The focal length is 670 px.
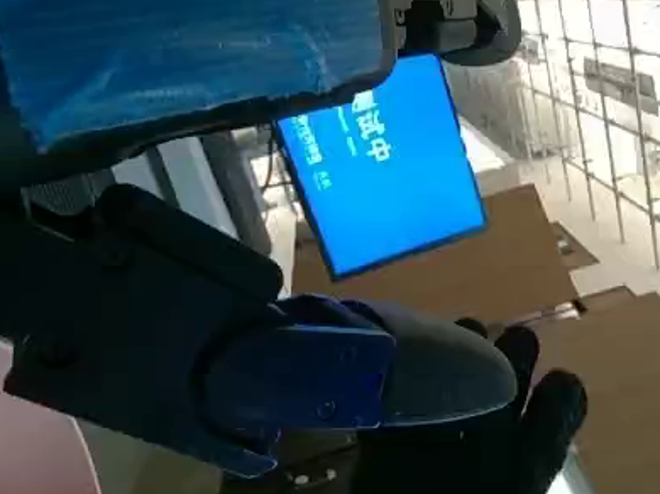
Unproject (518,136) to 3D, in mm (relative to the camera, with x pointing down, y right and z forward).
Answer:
(-943, 1606, 5489)

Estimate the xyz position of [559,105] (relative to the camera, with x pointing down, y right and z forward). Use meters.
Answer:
(-1.144, 1.856, 5.175)

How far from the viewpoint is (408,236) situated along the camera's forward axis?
55.23 inches

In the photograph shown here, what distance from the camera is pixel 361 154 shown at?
1326mm

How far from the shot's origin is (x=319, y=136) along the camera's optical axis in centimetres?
130.2

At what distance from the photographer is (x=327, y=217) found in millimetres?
1365

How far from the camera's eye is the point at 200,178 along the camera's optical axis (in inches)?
44.18

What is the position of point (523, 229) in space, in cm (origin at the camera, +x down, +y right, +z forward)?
(-10.4, 114.0, 381.4)

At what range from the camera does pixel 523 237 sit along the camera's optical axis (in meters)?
3.784

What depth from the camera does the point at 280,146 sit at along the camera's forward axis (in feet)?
4.275

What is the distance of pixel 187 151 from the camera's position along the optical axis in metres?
1.108

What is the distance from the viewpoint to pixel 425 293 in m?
3.569
